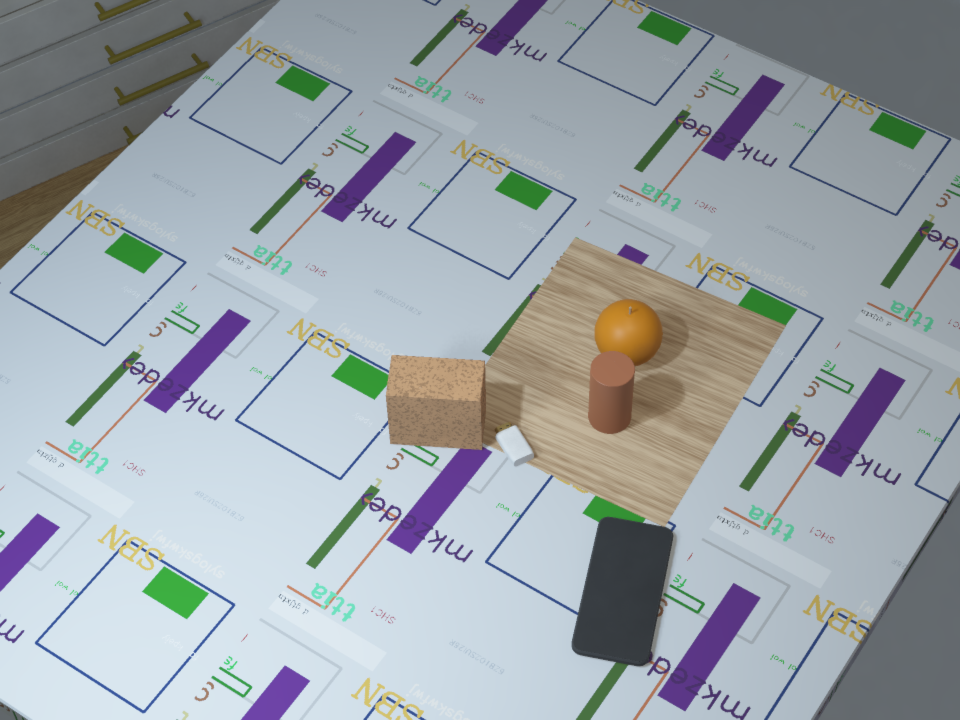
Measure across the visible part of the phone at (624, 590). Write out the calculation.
True span ≈ 7.5 cm
Opposite edges: (585, 583), (660, 598)
Span in the image = sqrt((660 - 585)^2 + (598 - 583)^2) = 76 px
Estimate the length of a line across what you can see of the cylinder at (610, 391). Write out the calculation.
True span ≈ 4.3 cm
Opposite edges: (589, 391), (632, 393)
Span in the image = sqrt((632 - 589)^2 + (393 - 391)^2) = 43 px
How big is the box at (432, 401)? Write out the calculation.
True span ≈ 9.9 cm
Opposite edges: (386, 399), (485, 405)
Span in the image = sqrt((485 - 386)^2 + (405 - 399)^2) = 99 px
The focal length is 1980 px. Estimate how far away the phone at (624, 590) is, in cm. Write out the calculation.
Distance from the camera = focal length * true span / span in the image = 1980 * 7.5 / 76 = 195.4 cm
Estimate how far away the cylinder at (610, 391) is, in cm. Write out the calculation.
Distance from the camera = focal length * true span / span in the image = 1980 * 4.3 / 43 = 198.0 cm
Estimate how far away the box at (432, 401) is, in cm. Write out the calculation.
Distance from the camera = focal length * true span / span in the image = 1980 * 9.9 / 99 = 198.0 cm
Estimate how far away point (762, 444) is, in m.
2.038
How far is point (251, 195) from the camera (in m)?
2.254
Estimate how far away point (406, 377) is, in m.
1.988
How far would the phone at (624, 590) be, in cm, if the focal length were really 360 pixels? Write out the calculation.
Distance from the camera = focal length * true span / span in the image = 360 * 7.5 / 76 = 35.5 cm
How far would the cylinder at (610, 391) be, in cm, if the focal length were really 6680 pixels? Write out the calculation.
Distance from the camera = focal length * true span / span in the image = 6680 * 4.3 / 43 = 668.0 cm
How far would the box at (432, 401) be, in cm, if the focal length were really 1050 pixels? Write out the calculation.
Distance from the camera = focal length * true span / span in the image = 1050 * 9.9 / 99 = 105.0 cm
